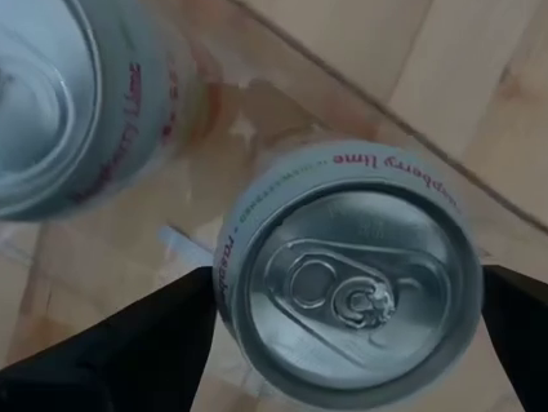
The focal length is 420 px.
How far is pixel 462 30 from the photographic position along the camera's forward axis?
0.199 meters

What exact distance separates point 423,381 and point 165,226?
0.504 ft

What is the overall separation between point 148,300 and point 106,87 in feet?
0.146

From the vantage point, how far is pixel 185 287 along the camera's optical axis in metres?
0.094

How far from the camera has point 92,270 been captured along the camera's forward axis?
0.221m

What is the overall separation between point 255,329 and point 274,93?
0.136m

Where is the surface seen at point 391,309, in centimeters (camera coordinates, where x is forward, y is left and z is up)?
(9.3, -2.7, -2.4)

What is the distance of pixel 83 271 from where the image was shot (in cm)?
22.1

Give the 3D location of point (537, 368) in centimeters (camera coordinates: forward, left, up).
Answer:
(7.9, -5.3, -3.3)

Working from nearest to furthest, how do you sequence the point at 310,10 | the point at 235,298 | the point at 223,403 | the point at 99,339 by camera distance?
1. the point at 99,339
2. the point at 235,298
3. the point at 310,10
4. the point at 223,403

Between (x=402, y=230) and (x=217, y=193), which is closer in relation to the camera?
(x=402, y=230)

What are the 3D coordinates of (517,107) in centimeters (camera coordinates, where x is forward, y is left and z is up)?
(20.7, -12.6, 5.1)

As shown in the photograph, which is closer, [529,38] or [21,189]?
[21,189]

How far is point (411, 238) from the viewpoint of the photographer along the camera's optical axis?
0.091 metres

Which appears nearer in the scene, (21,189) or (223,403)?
(21,189)

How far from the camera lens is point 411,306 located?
93 millimetres

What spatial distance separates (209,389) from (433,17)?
0.229 m

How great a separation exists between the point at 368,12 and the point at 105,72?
149mm

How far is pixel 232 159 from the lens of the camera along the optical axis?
0.209 m

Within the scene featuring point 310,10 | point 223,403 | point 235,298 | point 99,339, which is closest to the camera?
point 99,339

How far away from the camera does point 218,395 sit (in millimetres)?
238

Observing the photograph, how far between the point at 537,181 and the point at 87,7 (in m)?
0.223

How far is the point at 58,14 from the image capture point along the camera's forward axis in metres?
0.081
